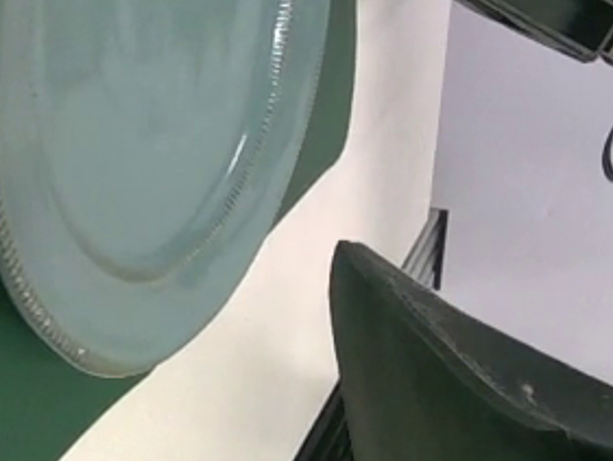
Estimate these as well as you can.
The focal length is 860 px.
Of pixel (221, 368) and pixel (343, 261), nearest the camera position is pixel (343, 261).
Of pixel (256, 145) and pixel (105, 309), the one with the larger depth is pixel (256, 145).
Pixel (563, 346) sits 929 mm from the camera.
Pixel (563, 346) lies at a distance from pixel (105, 309) of about 760 mm.
The depth gap between pixel (55, 25) and the farther pixel (232, 405) is 214 mm.
